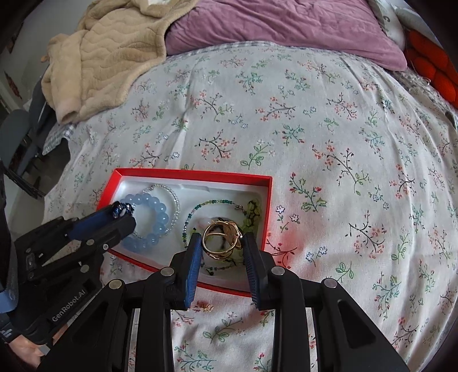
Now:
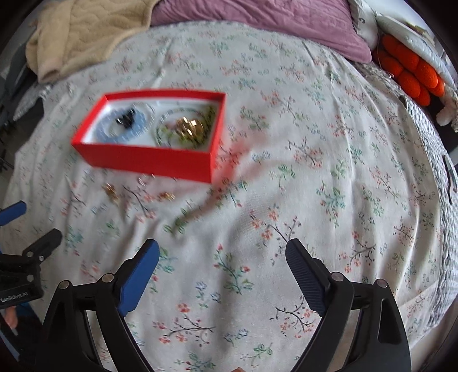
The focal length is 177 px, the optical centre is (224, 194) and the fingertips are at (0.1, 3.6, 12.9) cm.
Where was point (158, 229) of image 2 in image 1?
[197, 334]
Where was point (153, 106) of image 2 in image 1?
[175, 193]
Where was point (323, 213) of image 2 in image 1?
[375, 309]
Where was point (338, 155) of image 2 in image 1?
[401, 229]
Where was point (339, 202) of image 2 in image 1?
[393, 292]
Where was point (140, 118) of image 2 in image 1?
[161, 213]
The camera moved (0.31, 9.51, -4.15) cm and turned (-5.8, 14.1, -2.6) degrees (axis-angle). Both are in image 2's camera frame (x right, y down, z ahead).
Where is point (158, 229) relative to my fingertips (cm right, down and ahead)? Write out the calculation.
Same point in image 1: (197, 334)
Lens distortion: too large to triangulate
Estimated depth ≈ 18.6 cm
Right of the camera ≈ -7.4 cm
Down from the camera ≈ 3.9 cm
From the fingertips = (right, down, depth) − fingertips = (-7.4, 3.9, 18.6) − (0.1, 3.6, 12.9) = (-7.5, 0.3, 5.7) cm
If I closed now, would that point be between the fingertips? no
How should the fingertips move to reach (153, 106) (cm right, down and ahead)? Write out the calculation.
Same point in image 1: (175, 193)
Lens distortion: too large to triangulate
Estimated depth ≈ 20.3 cm
Right of the camera ≈ -9.6 cm
Down from the camera ≈ -11.7 cm
From the fingertips = (right, down, depth) − fingertips = (-9.6, -11.7, 20.3) − (0.1, 3.6, 12.9) = (-9.7, -15.3, 7.4) cm
If I closed now, would that point be between the fingertips? no
